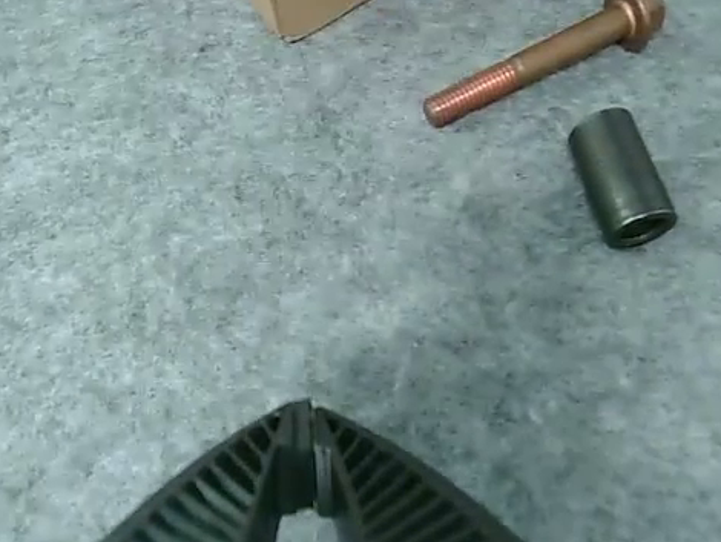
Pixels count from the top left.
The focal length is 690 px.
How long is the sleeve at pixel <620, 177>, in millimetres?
Estimated 38 millimetres.
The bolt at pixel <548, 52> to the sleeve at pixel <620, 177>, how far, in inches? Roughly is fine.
2 inches or so.
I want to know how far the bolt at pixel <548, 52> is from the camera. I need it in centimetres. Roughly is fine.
The depth is 21 centimetres.
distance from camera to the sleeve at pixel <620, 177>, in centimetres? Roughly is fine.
The camera is 18 centimetres from the sleeve at pixel <620, 177>.
